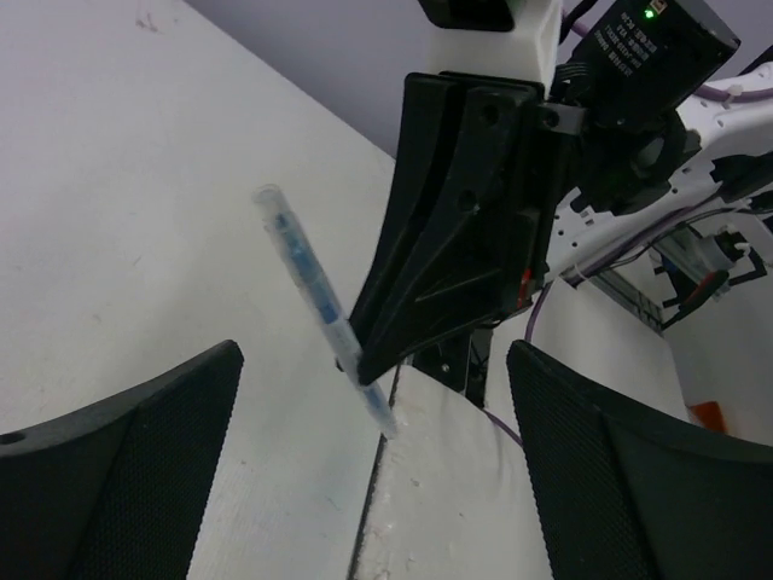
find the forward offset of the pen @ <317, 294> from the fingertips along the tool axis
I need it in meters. Approx. 0.014 meters.
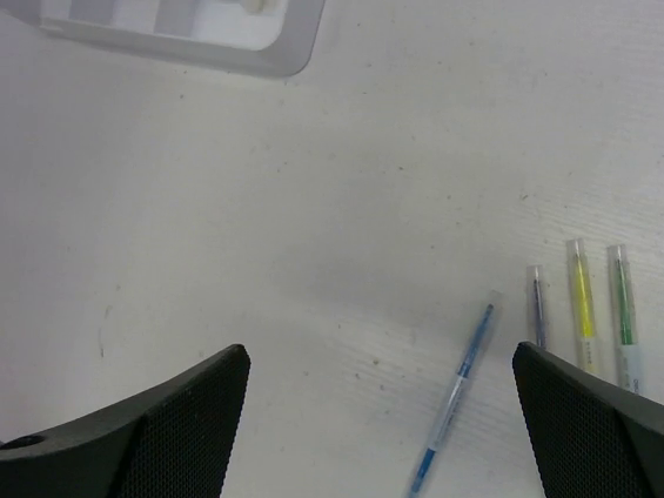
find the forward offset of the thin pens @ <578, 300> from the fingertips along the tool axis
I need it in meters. Approx. 0.075 meters.
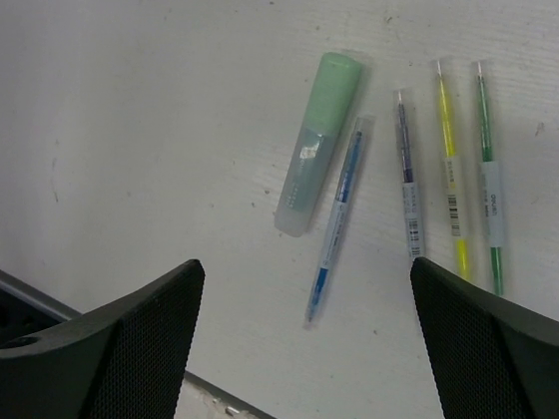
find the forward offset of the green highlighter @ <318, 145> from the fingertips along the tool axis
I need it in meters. Approx. 0.104 meters.
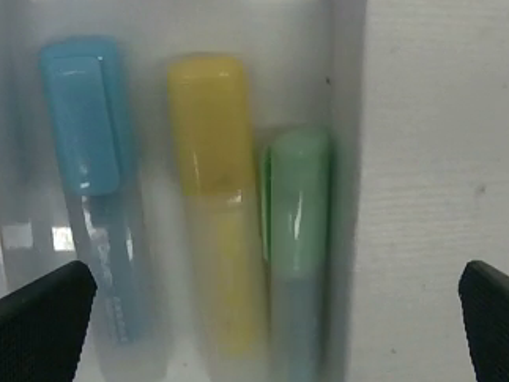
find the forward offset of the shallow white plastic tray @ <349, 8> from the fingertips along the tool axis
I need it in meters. Approx. 0.096 meters.
